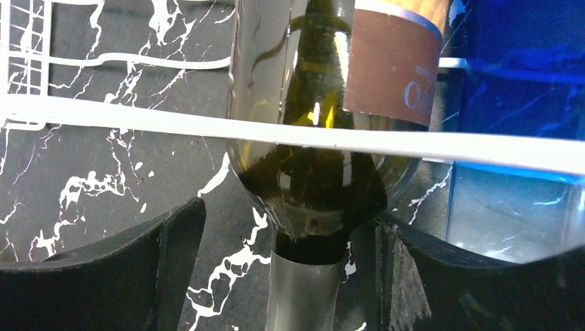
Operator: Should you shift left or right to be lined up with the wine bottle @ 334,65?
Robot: Right
